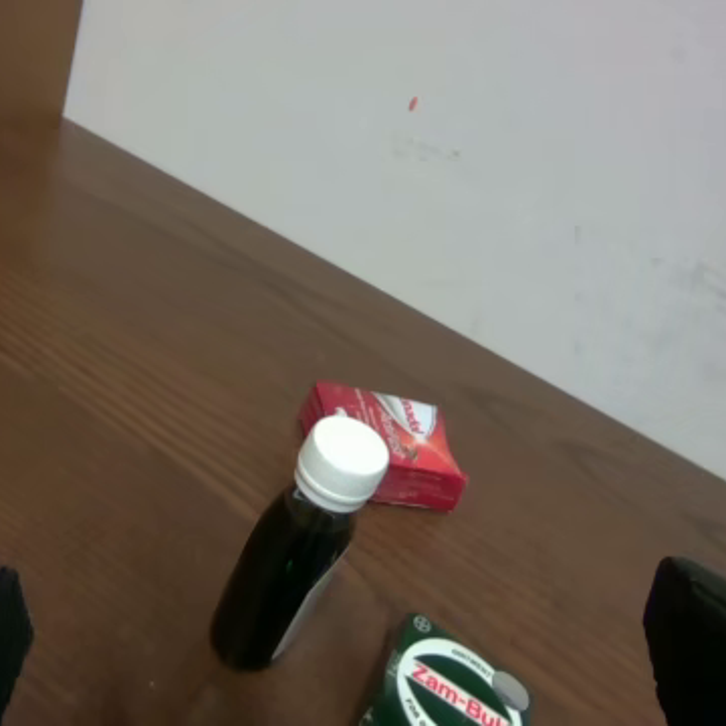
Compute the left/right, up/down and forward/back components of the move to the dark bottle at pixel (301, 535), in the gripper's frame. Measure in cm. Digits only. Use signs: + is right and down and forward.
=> -0.6, 8.2, 10.8
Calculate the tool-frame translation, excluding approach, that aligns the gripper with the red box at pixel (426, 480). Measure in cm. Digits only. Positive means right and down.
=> 6.0, 15.3
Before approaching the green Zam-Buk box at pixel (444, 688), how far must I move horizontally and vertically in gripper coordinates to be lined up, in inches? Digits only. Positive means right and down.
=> 2.0, 6.3
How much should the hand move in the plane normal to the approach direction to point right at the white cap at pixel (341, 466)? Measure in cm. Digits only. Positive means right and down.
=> 0.7, 5.3
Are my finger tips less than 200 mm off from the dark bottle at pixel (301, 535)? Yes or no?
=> yes
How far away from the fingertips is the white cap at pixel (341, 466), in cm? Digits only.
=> 12.1
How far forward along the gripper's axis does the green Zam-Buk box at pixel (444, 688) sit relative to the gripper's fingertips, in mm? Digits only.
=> 108
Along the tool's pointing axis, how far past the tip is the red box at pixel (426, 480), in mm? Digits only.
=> 237
